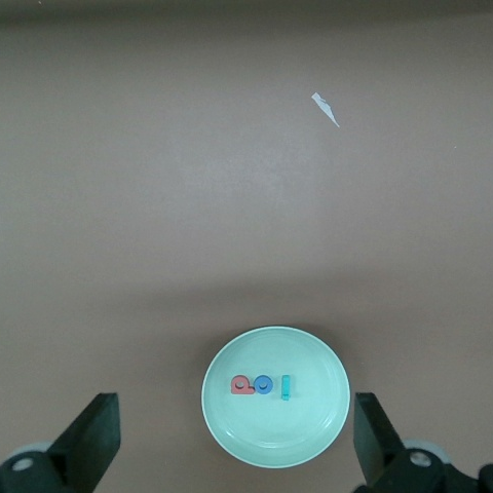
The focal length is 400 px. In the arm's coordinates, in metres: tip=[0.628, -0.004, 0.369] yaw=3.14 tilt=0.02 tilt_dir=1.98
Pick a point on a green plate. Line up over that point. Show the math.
Green plate: pixel (275, 442)
Spot straight below the gripper: (253, 266)
Offset right in the picture ≈ 0.025 m
Offset up in the picture ≈ -0.246 m
Picture right, in the arm's axes = (cos(yaw), sin(yaw)) = (cos(3.14), sin(3.14)) = (-1.000, 0.002)
Picture up, in the arm's axes = (-sin(yaw), cos(yaw)) = (-0.002, -1.000)
Move = offset right · picture right + offset up · picture up = 0.025 · (-1.000, 0.002) + (-0.246) · (-0.002, -1.000) = (-0.025, 0.246) m
Target = tip + move = (0.628, -0.004) + (-0.025, 0.246) = (0.603, 0.242) m
Distance to move = √((-0.025)² + 0.246²) = 0.247 m
Lined up before moving (within 0.02 m)? 0.247 ≥ 0.02, so no
